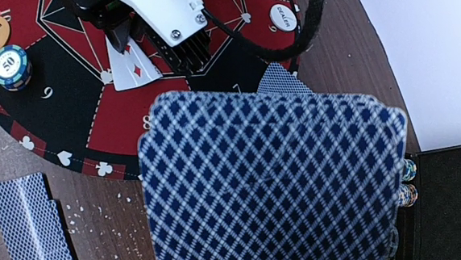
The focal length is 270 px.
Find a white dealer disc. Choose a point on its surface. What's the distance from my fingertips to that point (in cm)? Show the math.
Where the fingertips would meet: pixel (266, 246), depth ≈ 9.2 cm
White dealer disc: pixel (282, 15), depth ≈ 40.4 cm
Forward = object depth − fingertip depth = 40.4 − 9.2 = 31.2 cm
Right of the fingertips ≈ 3.0 cm
Down from the fingertips ≈ -18.2 cm
Straight-line distance = √(forward² + right² + down²) = √(31.2² + 3.0² + (-18.2)²) = 36.2 cm
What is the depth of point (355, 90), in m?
0.452
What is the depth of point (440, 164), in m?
0.399
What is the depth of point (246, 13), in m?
0.373
